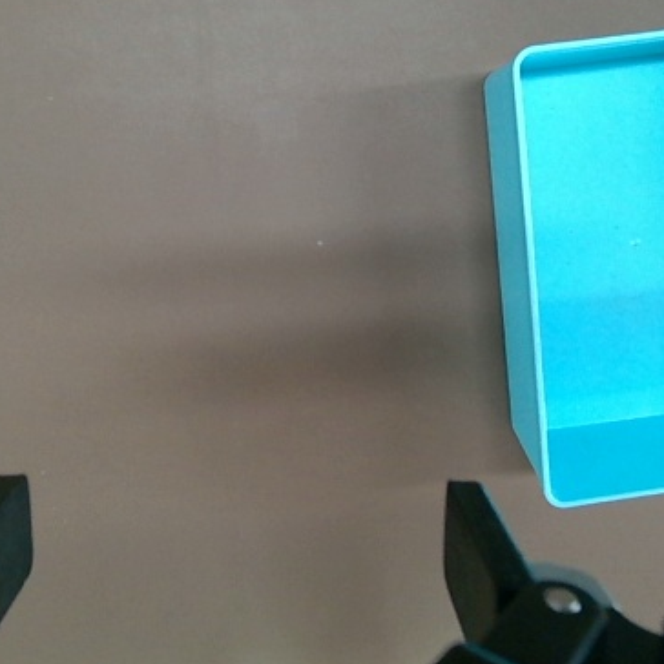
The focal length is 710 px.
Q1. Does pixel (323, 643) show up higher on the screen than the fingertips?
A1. Nope

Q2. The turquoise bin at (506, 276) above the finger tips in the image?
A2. Yep

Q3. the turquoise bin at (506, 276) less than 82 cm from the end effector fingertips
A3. Yep

